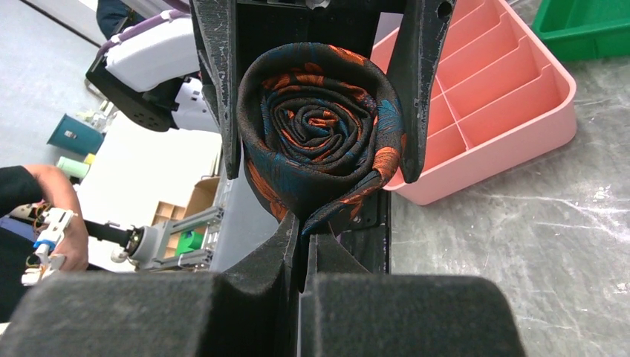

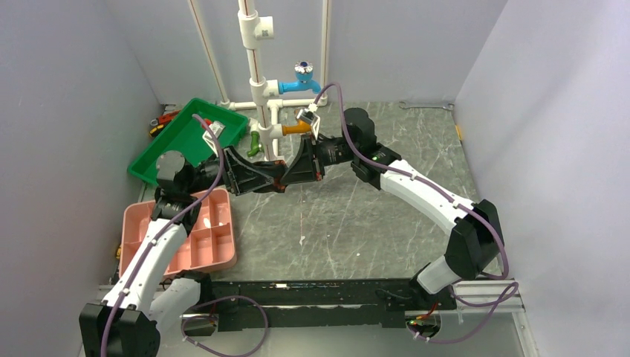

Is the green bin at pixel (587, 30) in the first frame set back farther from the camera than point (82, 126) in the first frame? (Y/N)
N
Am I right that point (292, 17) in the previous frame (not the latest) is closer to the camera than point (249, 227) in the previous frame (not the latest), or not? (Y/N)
Y
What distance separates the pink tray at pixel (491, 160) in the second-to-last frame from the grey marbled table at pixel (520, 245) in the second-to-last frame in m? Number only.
0.103
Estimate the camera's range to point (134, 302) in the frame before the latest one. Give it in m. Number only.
0.031
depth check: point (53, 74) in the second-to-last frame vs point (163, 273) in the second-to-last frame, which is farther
point (53, 74) in the second-to-last frame
